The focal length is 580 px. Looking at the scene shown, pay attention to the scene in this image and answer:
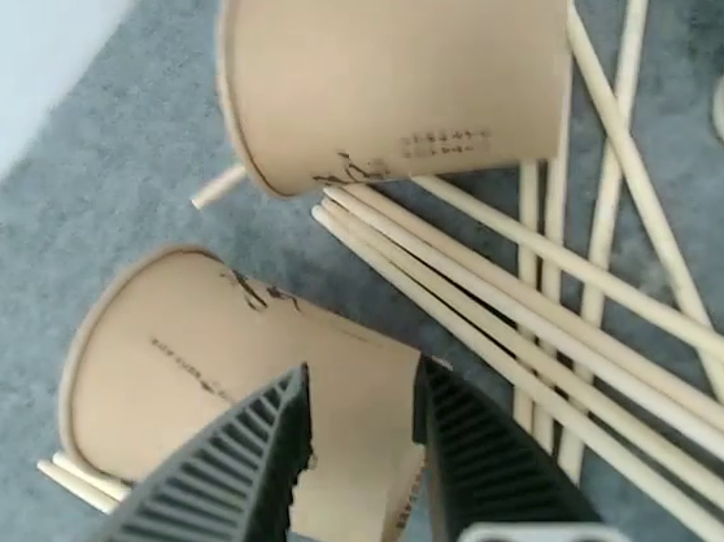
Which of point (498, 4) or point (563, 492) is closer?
point (563, 492)

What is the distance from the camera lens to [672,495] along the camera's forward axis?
148 mm

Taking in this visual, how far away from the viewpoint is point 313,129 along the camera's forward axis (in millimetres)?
158

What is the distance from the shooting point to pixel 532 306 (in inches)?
6.95

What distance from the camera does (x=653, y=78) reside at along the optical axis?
0.606ft

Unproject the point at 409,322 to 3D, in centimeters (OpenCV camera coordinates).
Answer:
(1.6, 1.7, 19.1)

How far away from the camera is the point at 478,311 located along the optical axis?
0.595 feet

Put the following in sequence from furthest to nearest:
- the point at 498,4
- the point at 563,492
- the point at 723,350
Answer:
the point at 723,350 → the point at 498,4 → the point at 563,492

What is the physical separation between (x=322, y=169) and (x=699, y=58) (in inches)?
4.77

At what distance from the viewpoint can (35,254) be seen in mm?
266

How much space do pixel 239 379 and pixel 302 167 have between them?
0.063 meters

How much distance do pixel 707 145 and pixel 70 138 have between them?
0.263m

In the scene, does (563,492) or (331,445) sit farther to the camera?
(331,445)

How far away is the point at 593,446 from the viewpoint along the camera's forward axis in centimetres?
16.0

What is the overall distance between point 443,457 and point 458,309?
92 mm

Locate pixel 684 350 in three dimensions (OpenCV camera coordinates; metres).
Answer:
(0.089, 0.022, 0.160)

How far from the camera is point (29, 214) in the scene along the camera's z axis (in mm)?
276

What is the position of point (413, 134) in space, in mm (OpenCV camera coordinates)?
(13, -36, 154)

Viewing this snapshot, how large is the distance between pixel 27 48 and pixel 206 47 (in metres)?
0.103

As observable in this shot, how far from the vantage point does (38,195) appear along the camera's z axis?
0.909 ft

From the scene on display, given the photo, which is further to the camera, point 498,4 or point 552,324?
point 552,324

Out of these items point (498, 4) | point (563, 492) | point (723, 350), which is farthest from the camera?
point (723, 350)

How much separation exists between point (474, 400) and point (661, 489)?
7.5cm
